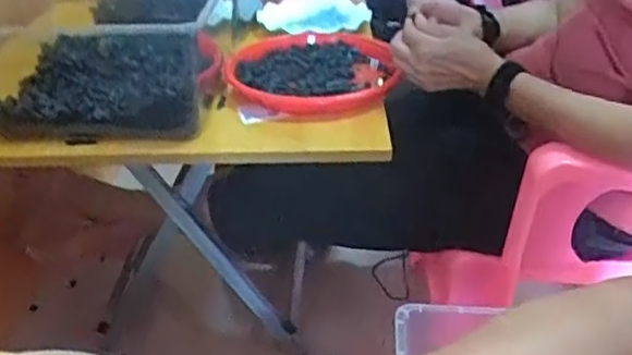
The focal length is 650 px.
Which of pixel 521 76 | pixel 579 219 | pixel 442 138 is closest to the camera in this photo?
pixel 521 76

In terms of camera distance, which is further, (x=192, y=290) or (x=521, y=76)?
(x=192, y=290)

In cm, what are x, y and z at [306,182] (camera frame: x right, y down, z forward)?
(-1.6, 0.8, 110.2)

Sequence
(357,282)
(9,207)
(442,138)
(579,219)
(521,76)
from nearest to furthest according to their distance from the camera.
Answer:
(521,76)
(579,219)
(442,138)
(9,207)
(357,282)

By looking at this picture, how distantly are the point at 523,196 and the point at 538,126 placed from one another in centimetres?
8.2

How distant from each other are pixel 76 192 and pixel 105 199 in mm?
50

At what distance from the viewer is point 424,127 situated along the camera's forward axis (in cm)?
86.8

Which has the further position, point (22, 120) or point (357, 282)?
point (357, 282)

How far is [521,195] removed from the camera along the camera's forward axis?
0.734 metres

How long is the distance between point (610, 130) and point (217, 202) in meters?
0.736

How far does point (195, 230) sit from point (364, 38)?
15.27 inches

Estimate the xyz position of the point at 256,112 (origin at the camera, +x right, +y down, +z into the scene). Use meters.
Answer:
(-0.074, -0.081, 0.809)

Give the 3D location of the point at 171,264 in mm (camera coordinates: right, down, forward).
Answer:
(-269, 162, 1210)

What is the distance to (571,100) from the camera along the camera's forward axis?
684 millimetres

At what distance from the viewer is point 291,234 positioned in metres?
1.226

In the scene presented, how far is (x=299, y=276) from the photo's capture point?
4.065 ft

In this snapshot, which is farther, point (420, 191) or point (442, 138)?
point (420, 191)

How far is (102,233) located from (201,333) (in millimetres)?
277

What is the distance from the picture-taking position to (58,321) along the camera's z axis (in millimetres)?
1214

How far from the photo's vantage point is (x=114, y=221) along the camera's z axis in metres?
1.173

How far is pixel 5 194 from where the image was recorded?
1.120 metres

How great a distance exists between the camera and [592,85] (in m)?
0.734

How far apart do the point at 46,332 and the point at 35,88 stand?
22.00 inches
